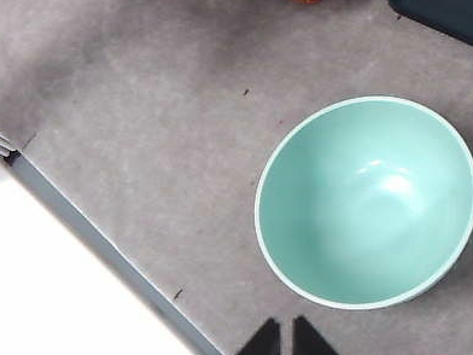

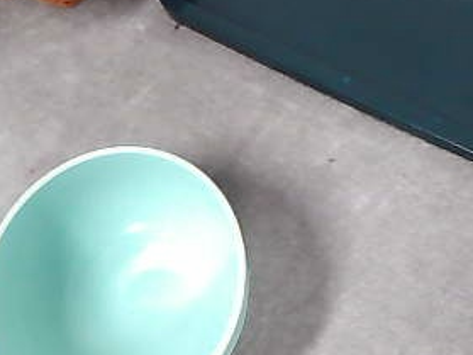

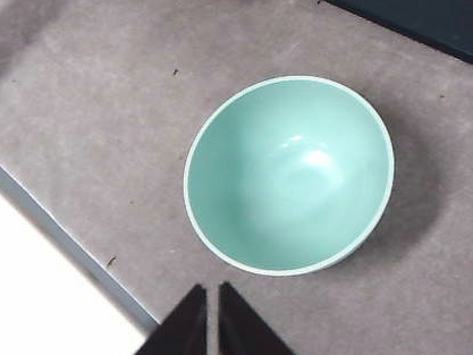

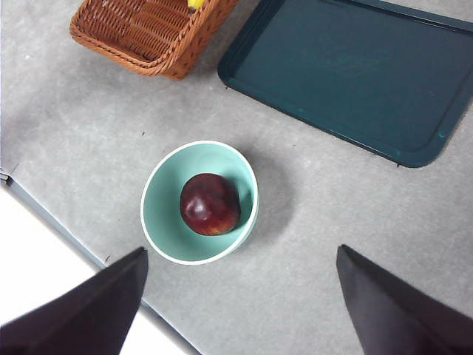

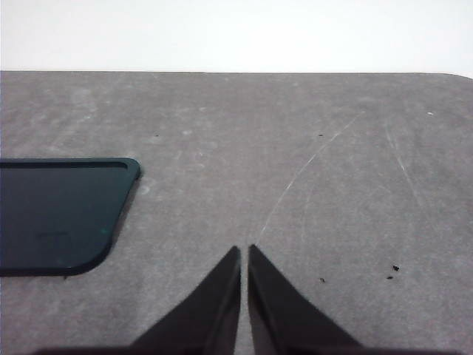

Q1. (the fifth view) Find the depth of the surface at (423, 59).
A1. 67.8 centimeters

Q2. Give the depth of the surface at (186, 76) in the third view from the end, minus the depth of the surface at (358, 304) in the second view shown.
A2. 7.0 centimeters

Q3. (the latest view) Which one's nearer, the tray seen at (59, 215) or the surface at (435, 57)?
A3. The tray seen at (59, 215)

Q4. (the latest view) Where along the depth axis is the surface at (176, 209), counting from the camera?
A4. 32.1 centimeters

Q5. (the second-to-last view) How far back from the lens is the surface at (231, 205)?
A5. 31.7 centimeters

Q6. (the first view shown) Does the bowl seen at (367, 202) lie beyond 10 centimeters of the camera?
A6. Yes

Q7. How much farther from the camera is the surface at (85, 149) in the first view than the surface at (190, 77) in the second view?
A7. 6.4 centimeters

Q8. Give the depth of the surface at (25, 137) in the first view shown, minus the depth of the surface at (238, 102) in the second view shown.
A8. 11.6 centimeters

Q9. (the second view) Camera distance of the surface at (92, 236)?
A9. 35.7 centimeters

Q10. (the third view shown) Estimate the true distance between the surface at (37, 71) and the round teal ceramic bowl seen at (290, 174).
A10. 26.8 centimeters

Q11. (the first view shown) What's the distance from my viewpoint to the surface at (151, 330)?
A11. 37.1 centimeters

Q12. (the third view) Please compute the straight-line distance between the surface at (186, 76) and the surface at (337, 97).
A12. 14.7 centimeters

